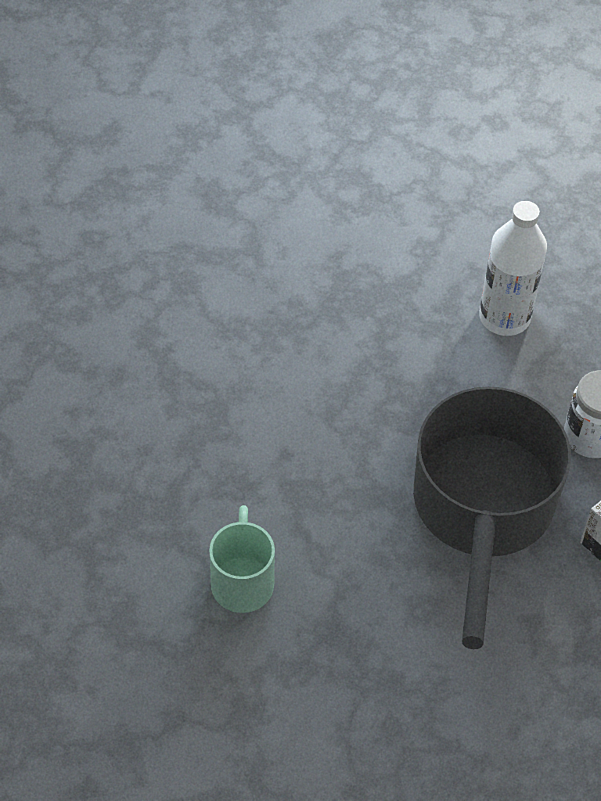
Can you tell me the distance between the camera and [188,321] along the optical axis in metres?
2.046

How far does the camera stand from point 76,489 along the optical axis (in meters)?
1.905

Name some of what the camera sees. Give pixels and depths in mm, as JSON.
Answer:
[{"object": "mug", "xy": [242, 565], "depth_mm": 1848}]

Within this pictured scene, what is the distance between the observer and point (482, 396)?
1892 mm

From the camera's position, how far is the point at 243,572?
6.047ft

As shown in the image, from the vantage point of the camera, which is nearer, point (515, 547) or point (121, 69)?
point (515, 547)

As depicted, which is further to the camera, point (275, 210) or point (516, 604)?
point (275, 210)

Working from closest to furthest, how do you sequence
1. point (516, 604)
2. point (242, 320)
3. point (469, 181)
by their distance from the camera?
1. point (516, 604)
2. point (242, 320)
3. point (469, 181)

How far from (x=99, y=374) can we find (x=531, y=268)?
53.0cm

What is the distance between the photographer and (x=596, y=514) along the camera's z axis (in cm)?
181.4

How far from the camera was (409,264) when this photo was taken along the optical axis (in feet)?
6.907

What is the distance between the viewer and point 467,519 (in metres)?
1.807

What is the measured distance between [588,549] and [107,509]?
0.547 metres

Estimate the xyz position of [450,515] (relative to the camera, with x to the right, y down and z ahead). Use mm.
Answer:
(165, 127, 1821)

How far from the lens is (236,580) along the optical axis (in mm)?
1760

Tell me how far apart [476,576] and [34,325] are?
659 mm

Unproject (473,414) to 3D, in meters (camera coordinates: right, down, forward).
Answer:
(0.200, 0.017, 1.921)

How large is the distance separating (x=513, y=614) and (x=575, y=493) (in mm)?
177
